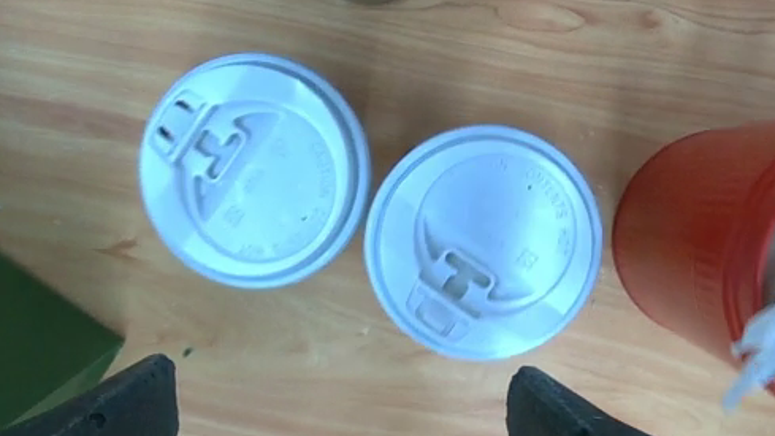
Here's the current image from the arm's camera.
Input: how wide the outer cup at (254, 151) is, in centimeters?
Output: Best guess: 8.5 cm.
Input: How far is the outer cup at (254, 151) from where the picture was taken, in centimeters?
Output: About 25.4 cm from the camera.
